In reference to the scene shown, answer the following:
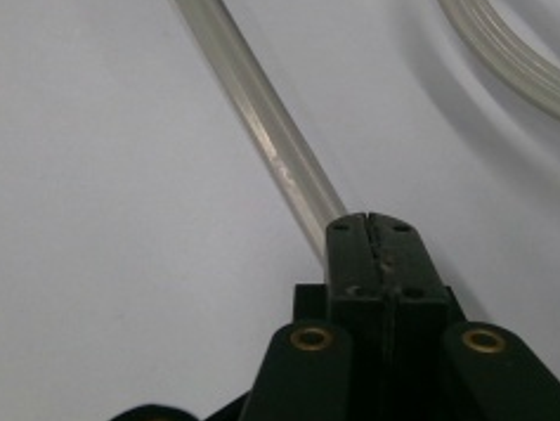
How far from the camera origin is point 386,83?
5.57 inches

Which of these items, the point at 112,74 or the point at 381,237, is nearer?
the point at 381,237

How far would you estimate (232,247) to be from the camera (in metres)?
0.128

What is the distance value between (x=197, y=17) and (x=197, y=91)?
0.027 meters

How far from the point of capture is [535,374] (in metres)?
0.059

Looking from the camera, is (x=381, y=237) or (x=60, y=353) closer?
(x=381, y=237)

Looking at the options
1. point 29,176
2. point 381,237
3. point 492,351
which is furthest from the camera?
point 29,176

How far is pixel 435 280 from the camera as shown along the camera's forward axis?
7.5 cm

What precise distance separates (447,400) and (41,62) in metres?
0.150

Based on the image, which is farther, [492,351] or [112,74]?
[112,74]

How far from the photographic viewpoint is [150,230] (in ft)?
0.436

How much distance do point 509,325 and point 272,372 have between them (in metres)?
0.072

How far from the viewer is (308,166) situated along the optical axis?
0.408 feet

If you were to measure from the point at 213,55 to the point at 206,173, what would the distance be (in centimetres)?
3.9

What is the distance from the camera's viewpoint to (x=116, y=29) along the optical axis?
162 mm

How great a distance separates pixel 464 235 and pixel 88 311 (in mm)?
92

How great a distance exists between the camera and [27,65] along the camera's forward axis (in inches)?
6.31

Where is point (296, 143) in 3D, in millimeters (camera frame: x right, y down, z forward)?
(4, -17, 132)

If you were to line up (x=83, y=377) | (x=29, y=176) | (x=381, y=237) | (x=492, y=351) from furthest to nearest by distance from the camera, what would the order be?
(x=29, y=176) → (x=83, y=377) → (x=381, y=237) → (x=492, y=351)

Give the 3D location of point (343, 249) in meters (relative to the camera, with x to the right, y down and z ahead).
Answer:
(0.011, 0.007, 0.086)

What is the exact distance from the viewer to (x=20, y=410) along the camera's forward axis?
0.391 ft

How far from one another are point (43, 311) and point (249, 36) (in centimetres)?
9.4

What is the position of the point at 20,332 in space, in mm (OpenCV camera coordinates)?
(-62, 29, 127)
